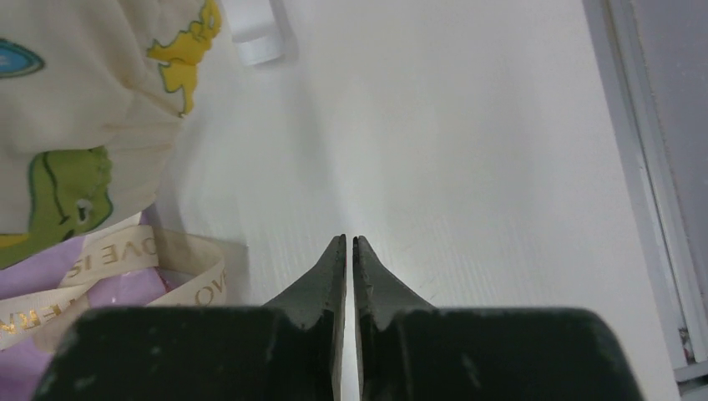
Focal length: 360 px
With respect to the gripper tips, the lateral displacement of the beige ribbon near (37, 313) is 16.6 centimeters left.
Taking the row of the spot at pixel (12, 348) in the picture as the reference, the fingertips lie above it.
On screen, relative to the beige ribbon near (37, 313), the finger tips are higher.
